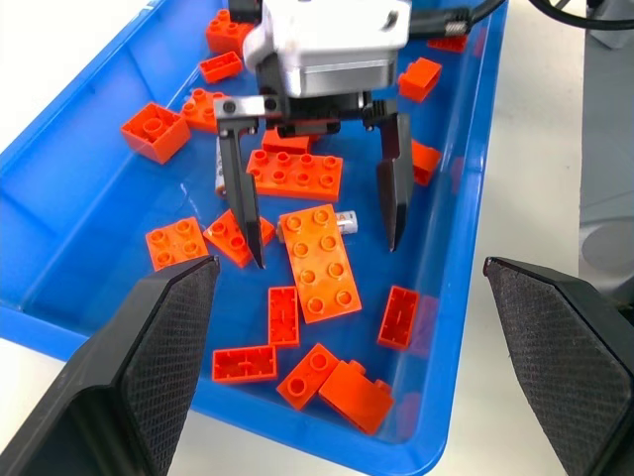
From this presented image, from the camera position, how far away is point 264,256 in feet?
0.735

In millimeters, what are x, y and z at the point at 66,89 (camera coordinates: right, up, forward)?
(-137, 84, 213)

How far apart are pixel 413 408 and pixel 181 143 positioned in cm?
21.4

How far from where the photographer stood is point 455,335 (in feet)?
0.480

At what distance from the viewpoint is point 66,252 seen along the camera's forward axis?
0.742 ft

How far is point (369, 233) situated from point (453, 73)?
16.3 centimetres

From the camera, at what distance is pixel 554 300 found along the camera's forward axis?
0.074 meters

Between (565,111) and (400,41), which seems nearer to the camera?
(400,41)

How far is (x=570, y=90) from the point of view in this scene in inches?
12.03

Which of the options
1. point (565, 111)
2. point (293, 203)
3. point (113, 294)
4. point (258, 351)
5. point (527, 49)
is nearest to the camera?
point (258, 351)

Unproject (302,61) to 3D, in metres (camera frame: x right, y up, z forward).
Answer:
(-0.004, 0.062, 0.133)

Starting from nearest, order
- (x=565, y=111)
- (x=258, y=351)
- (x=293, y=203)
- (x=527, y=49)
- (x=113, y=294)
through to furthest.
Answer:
(x=258, y=351)
(x=113, y=294)
(x=293, y=203)
(x=565, y=111)
(x=527, y=49)

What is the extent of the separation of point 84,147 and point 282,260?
0.438 feet

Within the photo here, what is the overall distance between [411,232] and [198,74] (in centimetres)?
20.6

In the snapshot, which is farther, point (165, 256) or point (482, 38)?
point (482, 38)

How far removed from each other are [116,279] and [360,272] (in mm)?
137

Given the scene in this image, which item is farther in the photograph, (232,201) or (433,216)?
(433,216)

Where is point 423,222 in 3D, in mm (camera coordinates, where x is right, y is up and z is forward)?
(65, 11, 233)

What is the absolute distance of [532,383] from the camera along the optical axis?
8.2 centimetres

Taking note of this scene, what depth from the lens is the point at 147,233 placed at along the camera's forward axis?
22.3 cm

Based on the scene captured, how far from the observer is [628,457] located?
0.188 ft

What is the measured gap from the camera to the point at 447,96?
0.288 metres

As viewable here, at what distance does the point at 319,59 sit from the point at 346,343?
0.434 feet
